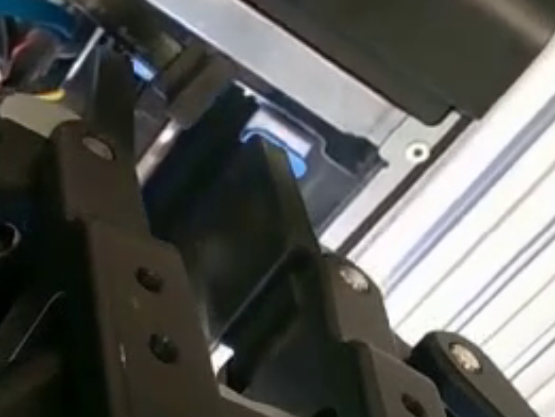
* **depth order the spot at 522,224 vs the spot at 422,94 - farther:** spot at 522,224
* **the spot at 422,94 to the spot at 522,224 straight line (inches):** 9.3
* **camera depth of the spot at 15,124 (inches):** 4.6
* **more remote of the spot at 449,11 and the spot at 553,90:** spot at 553,90
